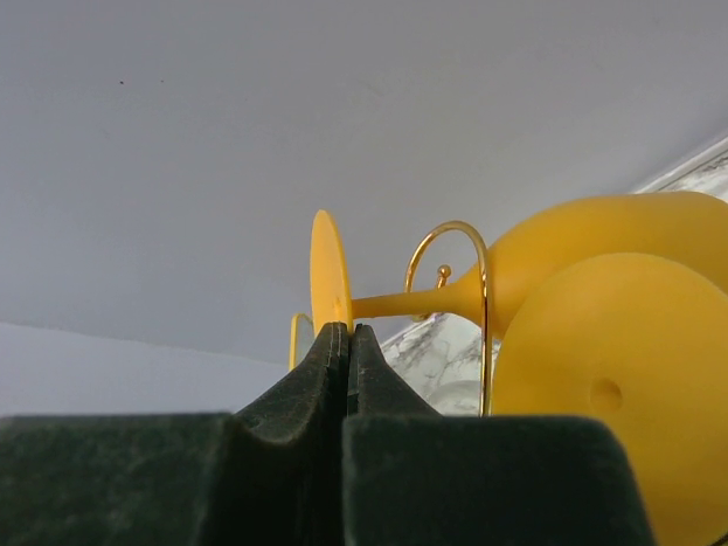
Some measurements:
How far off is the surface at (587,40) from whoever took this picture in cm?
Maybe 35.0cm.
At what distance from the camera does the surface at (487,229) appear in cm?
Around 56.8cm.
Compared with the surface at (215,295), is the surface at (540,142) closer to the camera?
yes
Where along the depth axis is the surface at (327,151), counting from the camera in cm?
Depth: 43.8cm.
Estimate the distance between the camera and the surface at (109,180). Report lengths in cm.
Approximately 45.3cm.
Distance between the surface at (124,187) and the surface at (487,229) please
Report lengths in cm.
About 41.1cm apart.
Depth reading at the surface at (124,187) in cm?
Approximately 46.4cm.
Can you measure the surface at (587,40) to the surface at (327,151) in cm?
~23.4cm
